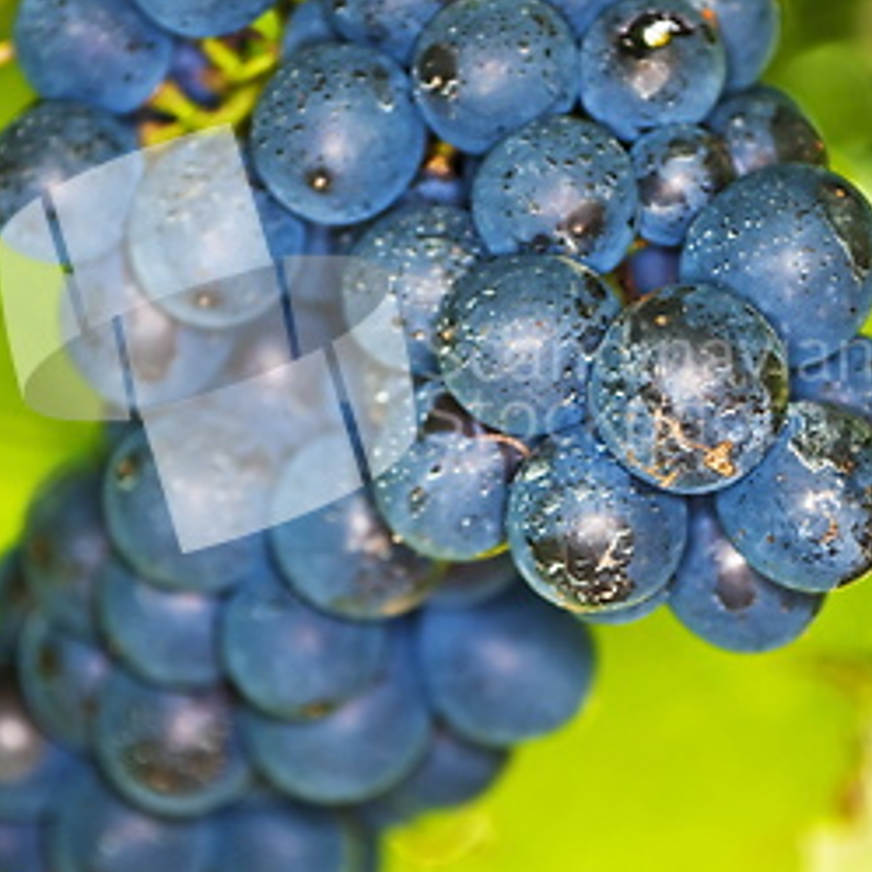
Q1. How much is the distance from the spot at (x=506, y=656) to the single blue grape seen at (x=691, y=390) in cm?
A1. 5.9 cm

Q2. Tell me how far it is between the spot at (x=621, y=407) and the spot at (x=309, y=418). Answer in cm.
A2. 4.0 cm

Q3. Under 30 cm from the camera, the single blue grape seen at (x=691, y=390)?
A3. Yep

